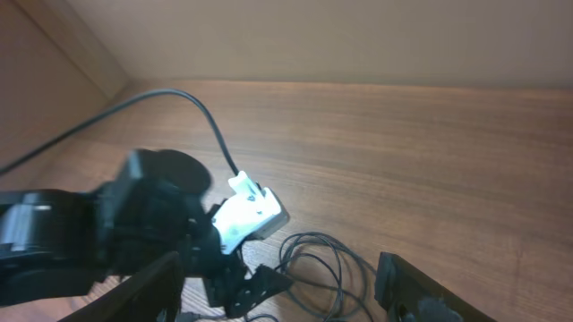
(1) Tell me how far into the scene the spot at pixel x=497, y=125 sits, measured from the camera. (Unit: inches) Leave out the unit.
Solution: 18.9
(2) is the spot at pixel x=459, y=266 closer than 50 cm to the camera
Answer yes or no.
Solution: yes
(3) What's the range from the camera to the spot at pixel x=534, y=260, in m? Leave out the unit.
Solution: 0.354
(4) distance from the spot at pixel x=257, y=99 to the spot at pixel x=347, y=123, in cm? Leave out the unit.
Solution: 25.3
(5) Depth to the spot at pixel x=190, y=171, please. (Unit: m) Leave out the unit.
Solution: 0.254
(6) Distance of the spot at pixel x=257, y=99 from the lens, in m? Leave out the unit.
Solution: 0.725
